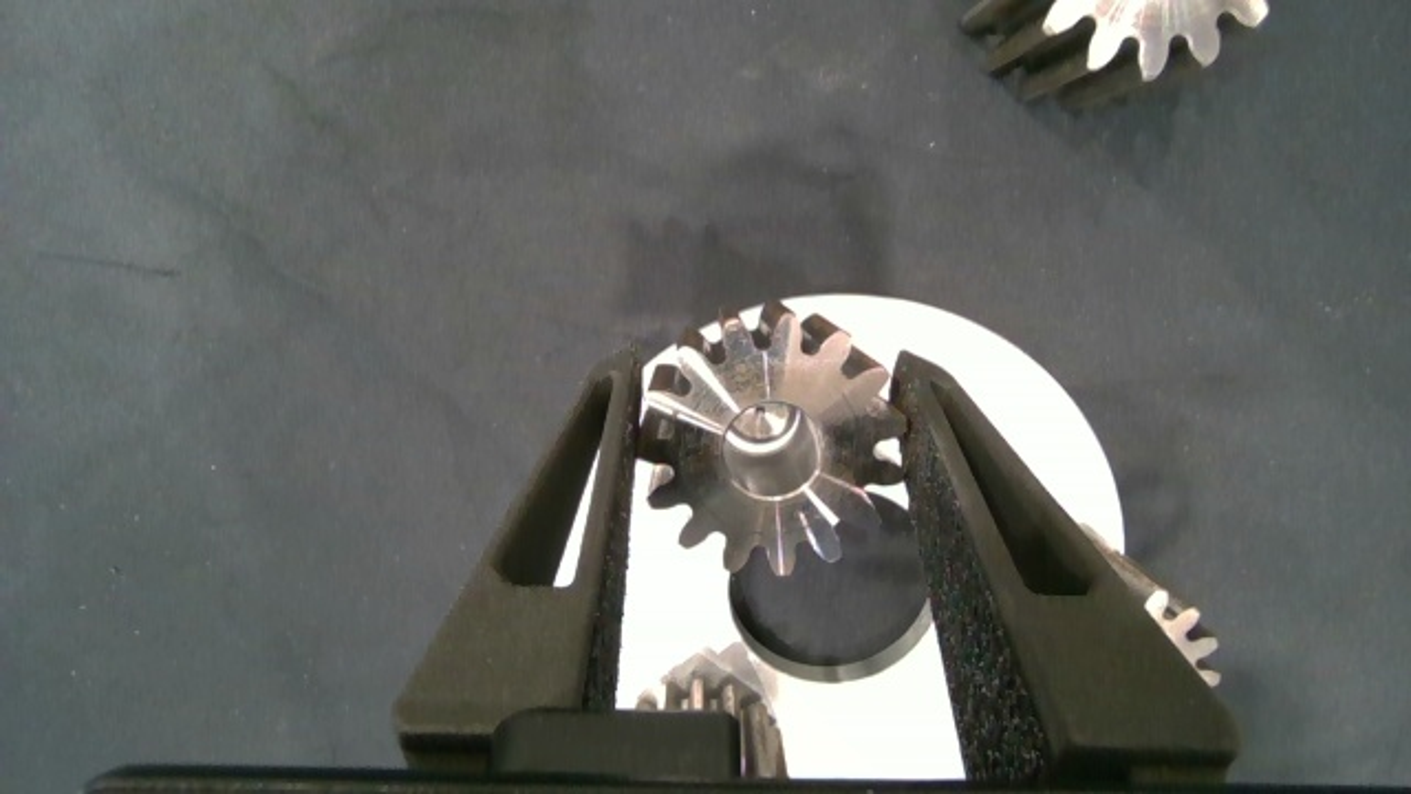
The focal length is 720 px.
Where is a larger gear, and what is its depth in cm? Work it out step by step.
Location: (772, 376)
Opposite edges: (762, 548), (784, 307)
Apparent size = √((784 − 762)² + (548 − 307)²) = 242 px
Actual size ≈ 4.0 cm
Depth = focal length × actual size ÷ apparent size = 720 × 4.0 ÷ 242 = 11.9 cm
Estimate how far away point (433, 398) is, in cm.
16.7
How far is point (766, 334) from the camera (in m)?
0.11
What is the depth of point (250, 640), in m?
0.18
